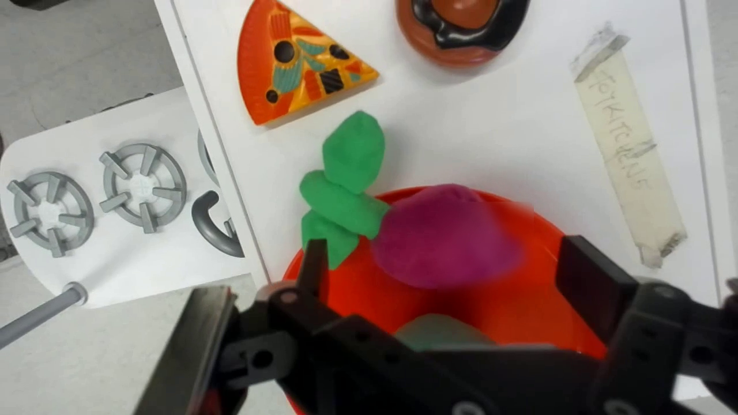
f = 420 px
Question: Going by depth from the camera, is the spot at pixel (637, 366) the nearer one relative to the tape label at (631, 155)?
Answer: Yep.

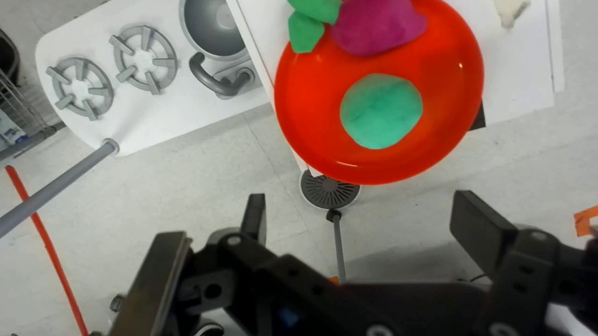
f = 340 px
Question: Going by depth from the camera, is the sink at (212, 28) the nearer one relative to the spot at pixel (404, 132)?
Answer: Nope.

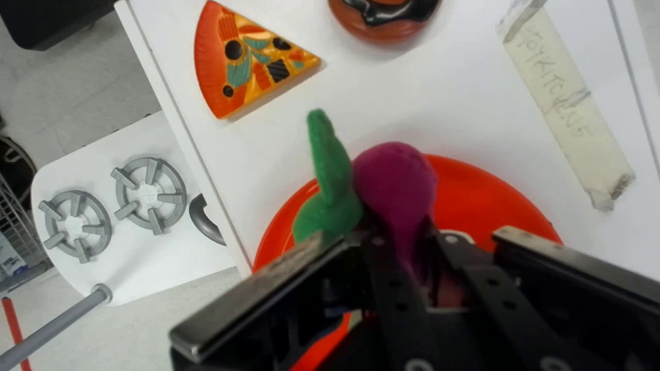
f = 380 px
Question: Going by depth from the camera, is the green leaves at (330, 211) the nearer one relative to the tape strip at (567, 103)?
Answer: Yep.

